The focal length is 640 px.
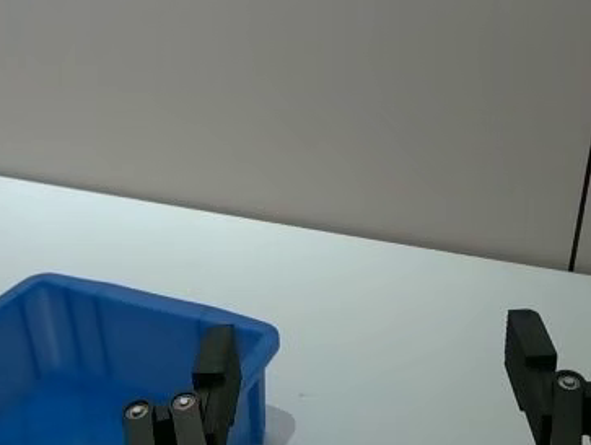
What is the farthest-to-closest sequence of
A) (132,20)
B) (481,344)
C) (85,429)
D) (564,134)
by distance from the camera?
(132,20) → (564,134) → (481,344) → (85,429)

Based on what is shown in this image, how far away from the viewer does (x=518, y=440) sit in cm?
39.0

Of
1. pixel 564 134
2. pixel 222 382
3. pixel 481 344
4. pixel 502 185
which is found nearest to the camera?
pixel 222 382

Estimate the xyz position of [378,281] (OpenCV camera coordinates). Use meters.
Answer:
(0.072, 0.050, 0.551)

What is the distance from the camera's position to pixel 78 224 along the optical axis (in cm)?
65.0

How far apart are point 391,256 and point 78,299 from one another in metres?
0.275

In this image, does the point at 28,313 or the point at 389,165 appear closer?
the point at 28,313

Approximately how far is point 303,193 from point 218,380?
18.85 inches

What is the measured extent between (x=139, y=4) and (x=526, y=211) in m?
0.405

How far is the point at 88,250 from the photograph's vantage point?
1.997 ft

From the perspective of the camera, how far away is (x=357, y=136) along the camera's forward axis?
583mm

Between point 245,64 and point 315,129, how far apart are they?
8.9 centimetres

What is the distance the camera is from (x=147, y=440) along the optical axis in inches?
5.46

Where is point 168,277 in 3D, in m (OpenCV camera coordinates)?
(-0.107, 0.046, 0.565)

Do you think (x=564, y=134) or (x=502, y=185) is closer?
(x=564, y=134)

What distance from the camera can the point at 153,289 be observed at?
551 mm

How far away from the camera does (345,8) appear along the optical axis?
534 mm

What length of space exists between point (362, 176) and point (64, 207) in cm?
31.1

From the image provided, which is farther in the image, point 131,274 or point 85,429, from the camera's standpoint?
point 131,274

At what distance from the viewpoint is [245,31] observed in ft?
1.896

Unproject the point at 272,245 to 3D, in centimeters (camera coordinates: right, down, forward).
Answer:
(-2.0, 2.0, 60.7)

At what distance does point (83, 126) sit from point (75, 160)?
45mm

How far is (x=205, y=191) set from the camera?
0.671 m
